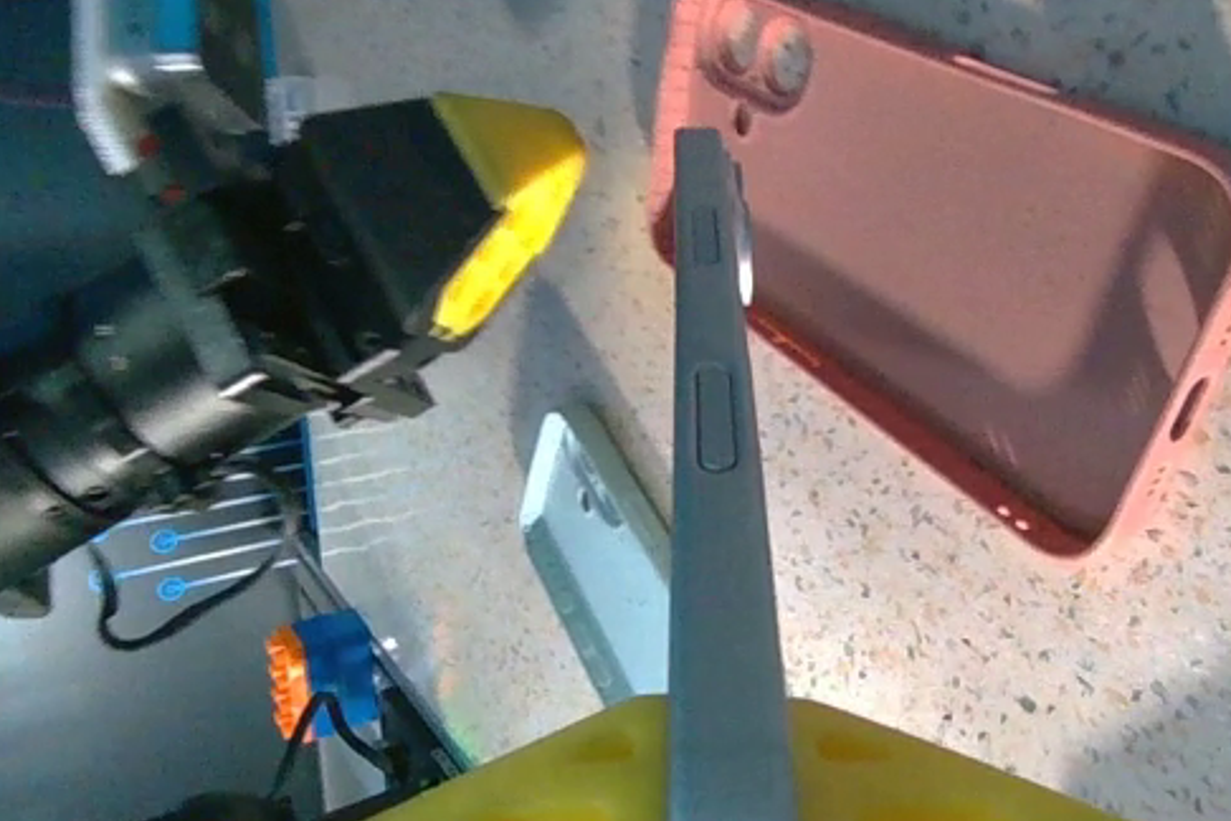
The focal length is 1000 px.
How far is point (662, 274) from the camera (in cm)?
27.9
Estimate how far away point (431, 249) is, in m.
0.24
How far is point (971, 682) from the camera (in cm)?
20.6
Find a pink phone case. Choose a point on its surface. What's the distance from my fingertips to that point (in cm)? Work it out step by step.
Where the fingertips would meet: at (735, 751), depth ≈ 9.3 cm
Pink phone case: at (1016, 269), depth ≈ 18.2 cm
Forward = object depth - fingertip depth = 18.2 - 9.3 = 8.9 cm
Right of the fingertips ≈ 5.3 cm
Down from the fingertips ≈ -5.5 cm
Distance = √(forward² + right² + down²) = √(8.9² + 5.3² + (-5.5)²) = 11.7 cm
